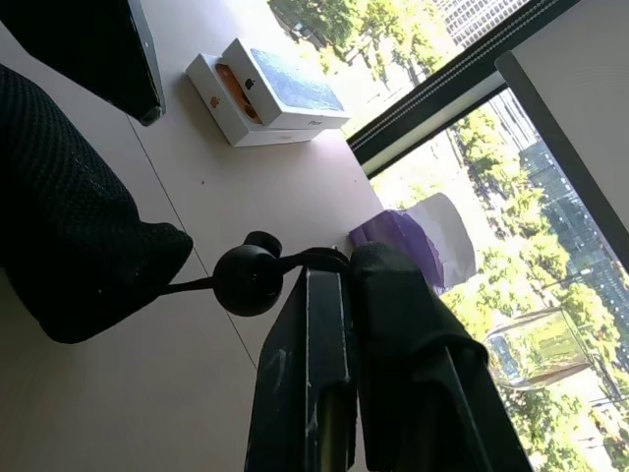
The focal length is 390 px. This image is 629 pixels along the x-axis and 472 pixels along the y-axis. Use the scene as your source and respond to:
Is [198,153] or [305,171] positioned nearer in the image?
[198,153]

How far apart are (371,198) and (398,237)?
0.192 m

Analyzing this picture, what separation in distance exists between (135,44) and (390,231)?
0.394 meters

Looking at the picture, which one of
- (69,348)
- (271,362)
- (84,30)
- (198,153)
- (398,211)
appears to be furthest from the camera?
(398,211)

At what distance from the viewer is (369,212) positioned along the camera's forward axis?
590 millimetres

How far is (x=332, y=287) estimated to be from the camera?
75 millimetres

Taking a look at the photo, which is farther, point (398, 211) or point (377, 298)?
point (398, 211)

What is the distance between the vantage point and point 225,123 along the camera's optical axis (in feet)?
1.212

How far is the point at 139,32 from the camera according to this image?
103mm

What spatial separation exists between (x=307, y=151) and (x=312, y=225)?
0.138 m

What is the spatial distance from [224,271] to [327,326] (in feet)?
0.148

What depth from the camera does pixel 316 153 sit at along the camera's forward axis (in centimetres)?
55.0

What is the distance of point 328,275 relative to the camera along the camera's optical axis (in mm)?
80

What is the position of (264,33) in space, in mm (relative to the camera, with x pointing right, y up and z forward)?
(-74, 328, 632)

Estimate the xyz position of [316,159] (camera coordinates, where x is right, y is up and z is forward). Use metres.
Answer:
(0.009, 0.104, 0.539)

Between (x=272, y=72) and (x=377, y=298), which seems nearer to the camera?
(x=377, y=298)

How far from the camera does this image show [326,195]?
50.8 centimetres

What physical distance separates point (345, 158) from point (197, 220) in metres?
0.399

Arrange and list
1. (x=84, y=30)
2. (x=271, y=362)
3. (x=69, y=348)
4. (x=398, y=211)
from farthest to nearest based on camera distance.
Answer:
(x=398, y=211) > (x=69, y=348) > (x=84, y=30) > (x=271, y=362)

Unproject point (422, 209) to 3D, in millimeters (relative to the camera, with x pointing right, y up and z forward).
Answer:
(136, 31, 474)

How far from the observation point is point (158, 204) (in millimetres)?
273

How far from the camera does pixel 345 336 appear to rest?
0.209ft

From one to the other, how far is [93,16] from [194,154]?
0.237m
